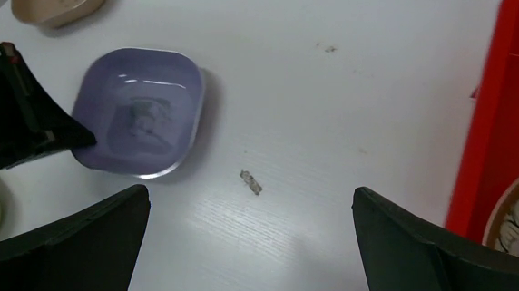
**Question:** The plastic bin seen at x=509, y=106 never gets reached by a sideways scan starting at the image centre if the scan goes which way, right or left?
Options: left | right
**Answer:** left

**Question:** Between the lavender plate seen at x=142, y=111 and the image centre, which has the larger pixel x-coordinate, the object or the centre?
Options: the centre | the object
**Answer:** the centre

